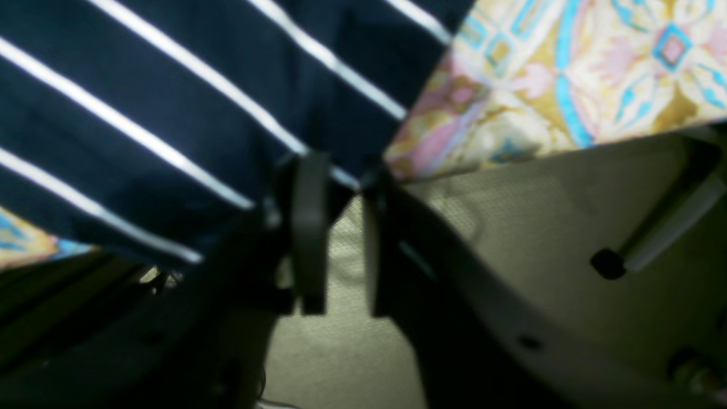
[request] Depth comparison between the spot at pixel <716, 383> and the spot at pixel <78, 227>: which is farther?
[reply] The spot at pixel <716, 383>.
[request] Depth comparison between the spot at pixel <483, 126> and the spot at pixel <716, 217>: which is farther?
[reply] The spot at pixel <716, 217>.
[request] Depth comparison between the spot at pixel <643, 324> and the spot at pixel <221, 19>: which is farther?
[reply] The spot at pixel <643, 324>.
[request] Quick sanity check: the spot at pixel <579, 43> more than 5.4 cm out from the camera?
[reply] Yes.
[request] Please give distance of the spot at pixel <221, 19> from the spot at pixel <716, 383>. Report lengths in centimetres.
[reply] 135.0 cm.
